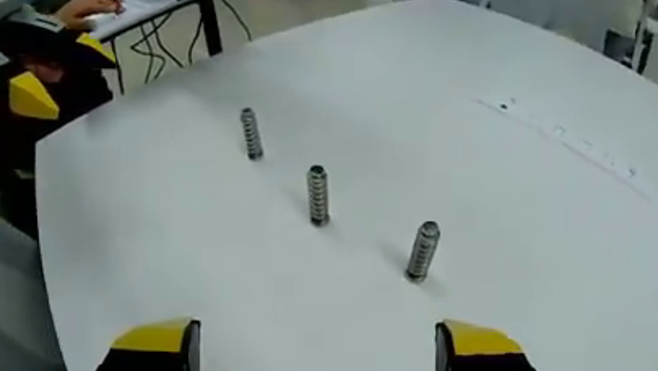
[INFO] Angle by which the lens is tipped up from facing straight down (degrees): 47 deg
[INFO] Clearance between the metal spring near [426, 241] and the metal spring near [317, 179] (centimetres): 8.0 cm
